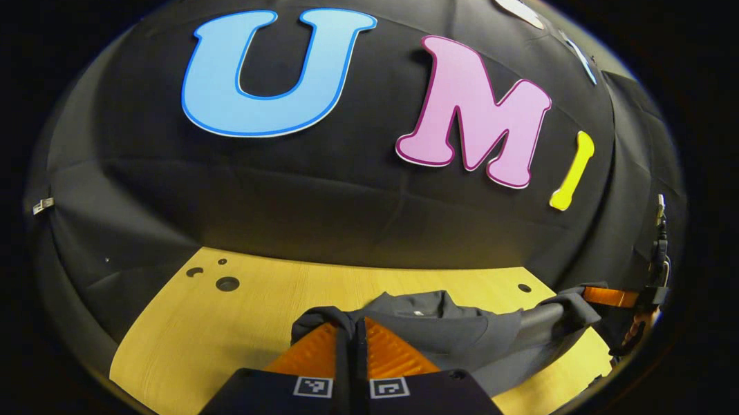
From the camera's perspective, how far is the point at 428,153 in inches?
15.19

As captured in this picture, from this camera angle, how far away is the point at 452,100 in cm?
33.8

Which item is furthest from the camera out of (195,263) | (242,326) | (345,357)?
(195,263)

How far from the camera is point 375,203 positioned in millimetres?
434

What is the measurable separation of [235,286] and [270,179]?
0.866ft

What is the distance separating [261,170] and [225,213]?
0.146 m

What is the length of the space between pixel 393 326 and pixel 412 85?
38.8 centimetres

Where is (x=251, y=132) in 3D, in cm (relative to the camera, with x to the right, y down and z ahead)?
(-18.7, -14.4, 30.5)

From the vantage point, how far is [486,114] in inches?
14.04

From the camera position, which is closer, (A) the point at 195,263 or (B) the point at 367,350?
(B) the point at 367,350

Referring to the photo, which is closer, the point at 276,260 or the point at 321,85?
the point at 321,85

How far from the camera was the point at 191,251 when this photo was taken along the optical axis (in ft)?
1.419

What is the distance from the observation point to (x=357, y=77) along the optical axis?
0.986ft

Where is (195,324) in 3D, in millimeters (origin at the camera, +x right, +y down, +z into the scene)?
(-295, 223, 239)

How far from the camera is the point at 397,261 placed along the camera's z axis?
0.543 meters

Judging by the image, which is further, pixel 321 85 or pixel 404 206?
pixel 404 206

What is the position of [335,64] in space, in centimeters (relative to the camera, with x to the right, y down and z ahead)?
(-4.7, -25.9, 27.9)

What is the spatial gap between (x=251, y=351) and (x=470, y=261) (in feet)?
1.973

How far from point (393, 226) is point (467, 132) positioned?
0.272 metres

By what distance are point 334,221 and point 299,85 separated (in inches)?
11.84

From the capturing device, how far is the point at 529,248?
1.991 feet

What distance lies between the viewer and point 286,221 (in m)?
0.432

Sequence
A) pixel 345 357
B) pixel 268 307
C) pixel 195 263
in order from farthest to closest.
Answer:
1. pixel 195 263
2. pixel 268 307
3. pixel 345 357
